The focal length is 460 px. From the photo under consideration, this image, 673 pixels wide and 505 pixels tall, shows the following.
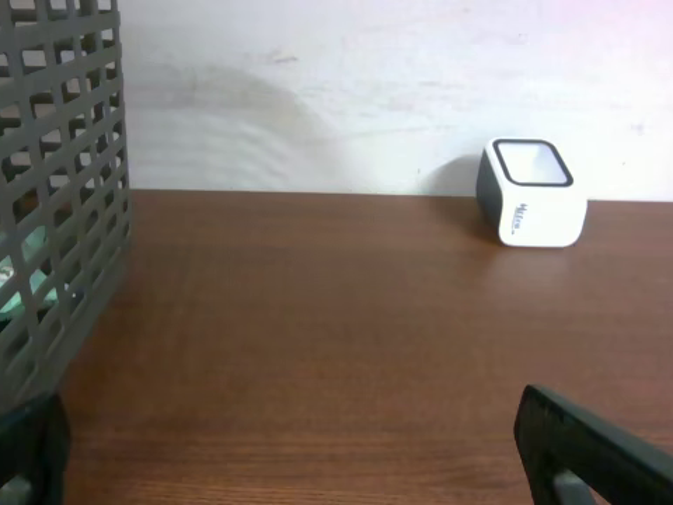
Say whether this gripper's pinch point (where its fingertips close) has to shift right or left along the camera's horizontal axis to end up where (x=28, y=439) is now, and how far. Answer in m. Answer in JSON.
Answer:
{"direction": "left", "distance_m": 0.046}

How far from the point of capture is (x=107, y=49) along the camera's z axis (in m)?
0.293

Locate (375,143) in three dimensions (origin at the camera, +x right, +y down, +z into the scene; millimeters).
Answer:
(49, -143, 609)

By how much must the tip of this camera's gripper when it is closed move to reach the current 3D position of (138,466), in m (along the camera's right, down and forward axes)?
(-0.111, 0.096, 0.171)

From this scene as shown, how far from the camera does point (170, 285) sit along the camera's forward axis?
428mm

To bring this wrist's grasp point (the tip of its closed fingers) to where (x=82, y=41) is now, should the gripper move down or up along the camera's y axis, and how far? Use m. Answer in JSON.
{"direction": "up", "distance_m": 0.169}

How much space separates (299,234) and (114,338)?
0.239 metres

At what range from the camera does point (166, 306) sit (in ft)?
1.311

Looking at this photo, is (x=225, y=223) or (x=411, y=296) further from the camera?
(x=225, y=223)

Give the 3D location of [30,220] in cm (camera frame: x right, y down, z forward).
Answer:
(-17.0, -1.8, 23.8)

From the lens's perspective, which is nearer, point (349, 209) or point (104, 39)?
point (104, 39)

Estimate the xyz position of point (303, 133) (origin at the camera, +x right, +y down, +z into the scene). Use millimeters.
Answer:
(-44, -156, 599)

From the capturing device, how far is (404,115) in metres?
0.591

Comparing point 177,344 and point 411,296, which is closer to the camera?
point 177,344

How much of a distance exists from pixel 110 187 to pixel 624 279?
0.493 meters

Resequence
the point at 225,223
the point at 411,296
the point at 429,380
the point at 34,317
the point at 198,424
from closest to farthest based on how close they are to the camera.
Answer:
the point at 34,317
the point at 198,424
the point at 429,380
the point at 411,296
the point at 225,223

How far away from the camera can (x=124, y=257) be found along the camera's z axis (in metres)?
0.399

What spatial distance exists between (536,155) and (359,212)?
0.216 meters

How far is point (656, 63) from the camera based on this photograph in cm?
57.3

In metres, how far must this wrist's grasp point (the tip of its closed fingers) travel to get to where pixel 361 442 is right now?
0.219

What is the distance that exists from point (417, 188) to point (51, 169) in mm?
478

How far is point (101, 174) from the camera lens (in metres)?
0.330

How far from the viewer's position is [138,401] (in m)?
0.306

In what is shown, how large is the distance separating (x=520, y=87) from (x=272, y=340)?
0.443 meters

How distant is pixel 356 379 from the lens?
34.0 cm

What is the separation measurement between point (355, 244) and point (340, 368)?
0.194 meters

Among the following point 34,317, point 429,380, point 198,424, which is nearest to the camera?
point 34,317
